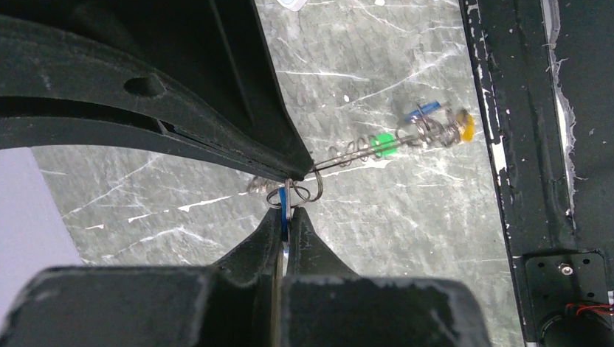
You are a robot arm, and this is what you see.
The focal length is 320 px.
> Would you say the black base rail at (523, 144) is behind the blue-tagged key at (286, 217), depth-wise, from the camera's view?
yes
> How far is pixel (333, 47) located from the blue-tagged key at (286, 217)? Give it in m.
~0.29 metres
> For this image, determine the depth of pixel (412, 225). Give it in m.
~0.39 metres
> Which is the closer of the two, pixel (210, 152) or pixel (322, 153)?
pixel (210, 152)
> Report the point-to-point distance between the black base rail at (523, 144) and pixel (448, 144). Give it in m.
~0.07 metres
> What's the z-distance of pixel (404, 124) from the camera? Give it in m.
~0.36 metres
> Find the depth of pixel (333, 47). Give it in m.
~0.36 metres
